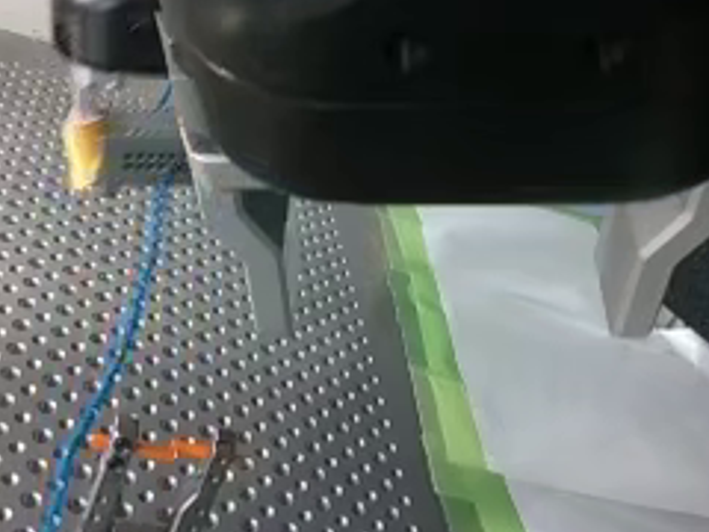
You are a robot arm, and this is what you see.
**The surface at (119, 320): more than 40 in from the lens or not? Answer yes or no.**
no

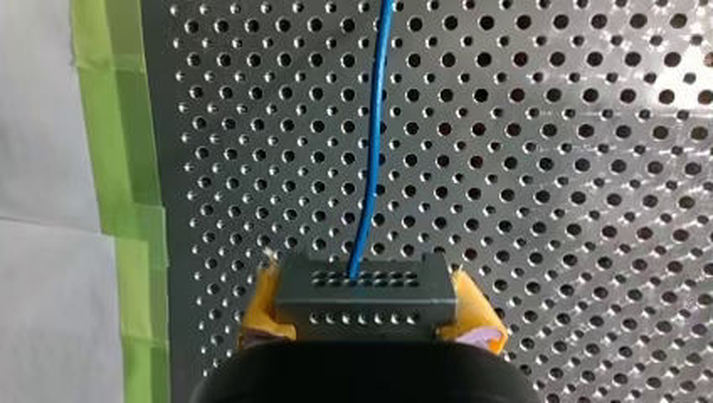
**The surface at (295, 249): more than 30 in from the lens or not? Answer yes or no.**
no

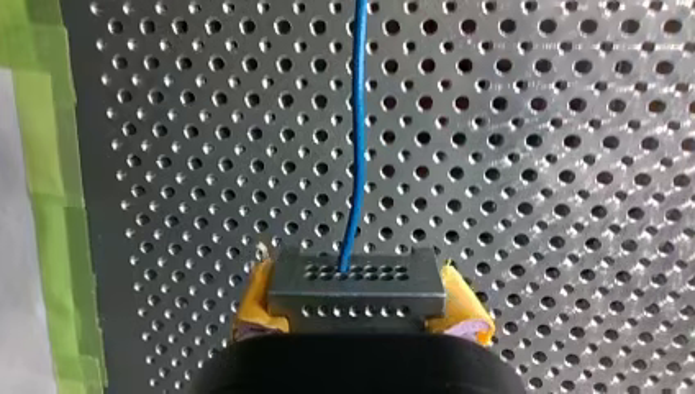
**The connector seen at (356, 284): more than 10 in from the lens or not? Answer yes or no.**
no

